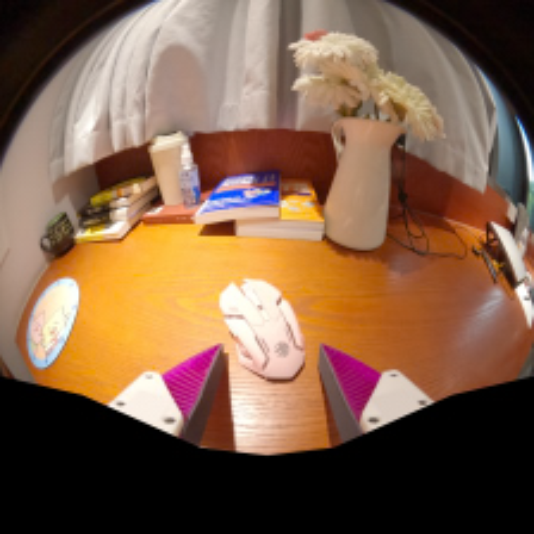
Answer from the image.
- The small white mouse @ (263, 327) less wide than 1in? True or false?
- false
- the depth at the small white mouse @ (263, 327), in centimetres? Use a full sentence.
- Seen from the camera, the small white mouse @ (263, 327) lies at a depth of 18cm.
